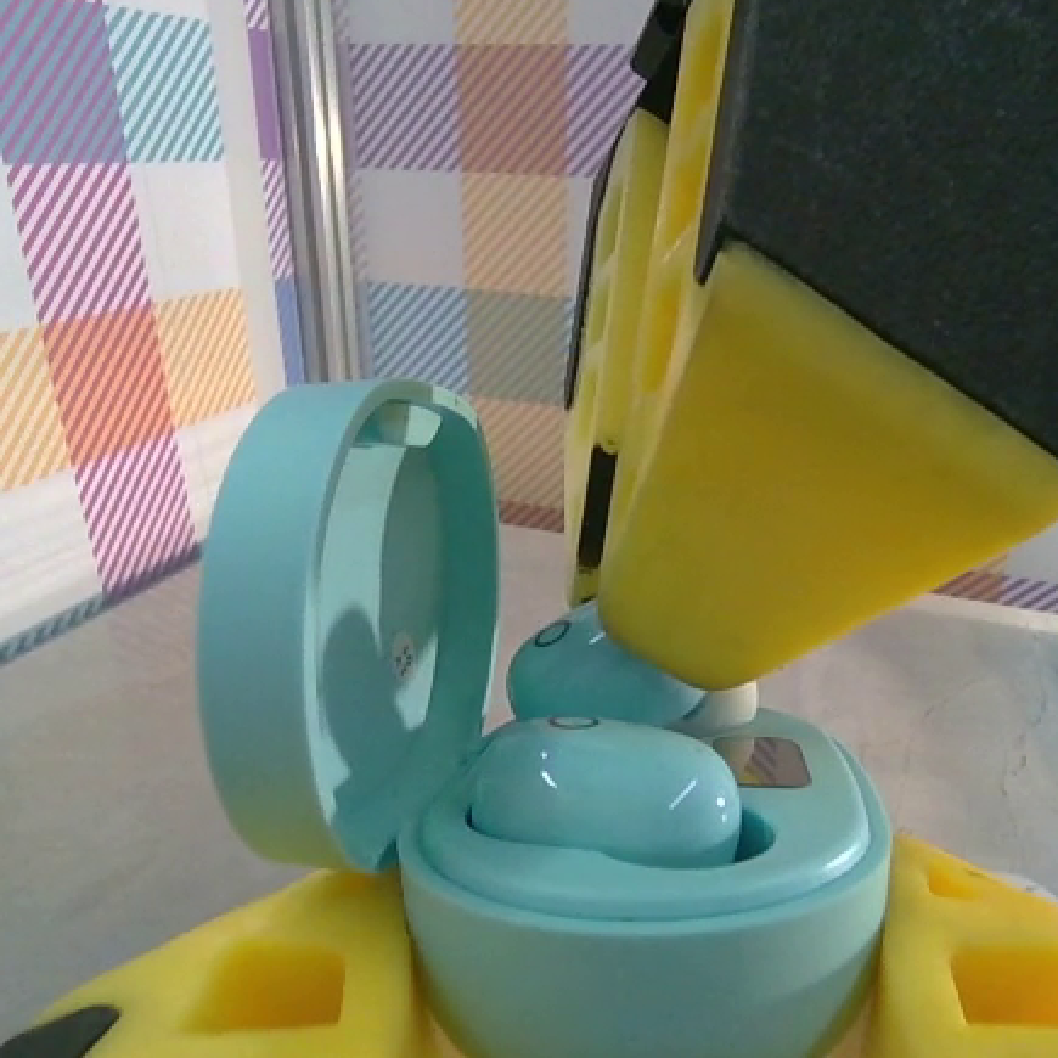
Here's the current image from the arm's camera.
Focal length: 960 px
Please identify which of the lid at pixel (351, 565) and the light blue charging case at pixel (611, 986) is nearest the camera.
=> light blue charging case
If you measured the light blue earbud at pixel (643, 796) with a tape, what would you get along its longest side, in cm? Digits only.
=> 2.0
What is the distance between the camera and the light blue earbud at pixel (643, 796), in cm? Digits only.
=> 6.8
